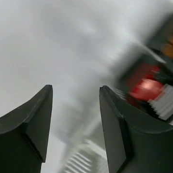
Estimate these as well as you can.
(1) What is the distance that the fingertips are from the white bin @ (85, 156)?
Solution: That's about 30.7 cm.
